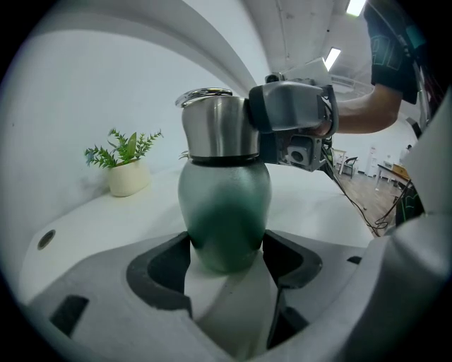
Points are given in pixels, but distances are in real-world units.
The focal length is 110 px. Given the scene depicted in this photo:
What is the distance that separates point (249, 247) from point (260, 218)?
26 mm

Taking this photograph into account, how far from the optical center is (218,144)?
5.1 centimetres

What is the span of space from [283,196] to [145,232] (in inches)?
10.31

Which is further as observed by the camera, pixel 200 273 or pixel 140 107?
pixel 140 107

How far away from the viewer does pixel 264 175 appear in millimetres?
62

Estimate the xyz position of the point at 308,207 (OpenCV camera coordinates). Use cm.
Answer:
(15.9, 5.0, 17.0)

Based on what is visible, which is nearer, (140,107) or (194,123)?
(194,123)

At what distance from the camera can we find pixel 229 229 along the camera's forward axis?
2.36 inches

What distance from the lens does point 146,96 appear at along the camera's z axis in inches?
10.94

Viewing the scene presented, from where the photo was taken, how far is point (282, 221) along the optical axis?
0.148 m

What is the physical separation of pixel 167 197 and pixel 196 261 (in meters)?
0.162

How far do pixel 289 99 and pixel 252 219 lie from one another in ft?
0.224

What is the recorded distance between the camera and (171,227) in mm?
142

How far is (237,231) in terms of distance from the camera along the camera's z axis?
6.1 cm

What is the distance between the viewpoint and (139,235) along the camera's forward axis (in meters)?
0.121

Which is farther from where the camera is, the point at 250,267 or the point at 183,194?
the point at 250,267

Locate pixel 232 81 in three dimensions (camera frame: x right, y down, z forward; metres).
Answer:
(0.067, -0.856, 0.724)

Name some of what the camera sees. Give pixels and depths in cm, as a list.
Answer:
- potted plant (127, 166): 20.9 cm
- steel lid (216, 127): 4.8 cm
